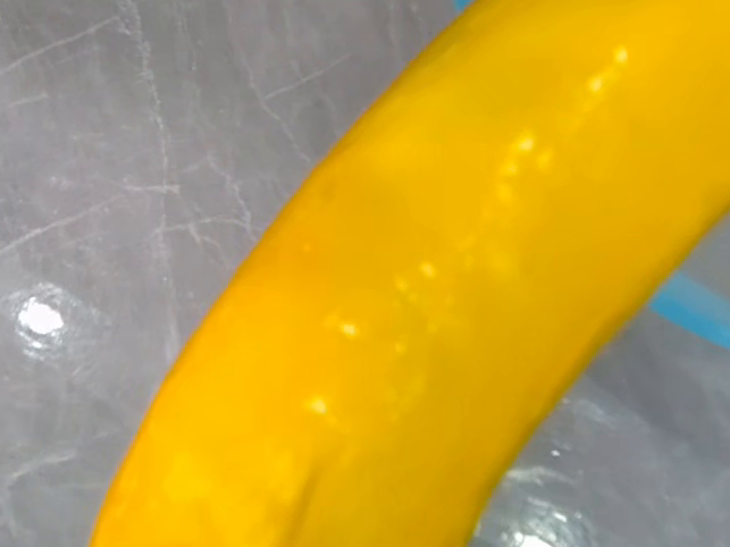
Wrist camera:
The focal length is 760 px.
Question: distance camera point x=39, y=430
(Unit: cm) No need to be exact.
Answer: Roughly 14 cm

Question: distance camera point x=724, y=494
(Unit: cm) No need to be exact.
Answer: Roughly 14 cm

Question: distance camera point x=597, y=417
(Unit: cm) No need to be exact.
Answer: Roughly 14 cm

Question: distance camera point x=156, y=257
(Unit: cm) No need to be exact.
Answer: Roughly 15 cm

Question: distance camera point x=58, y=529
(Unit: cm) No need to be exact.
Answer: Roughly 13 cm

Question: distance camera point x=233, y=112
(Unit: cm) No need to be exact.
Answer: Roughly 16 cm

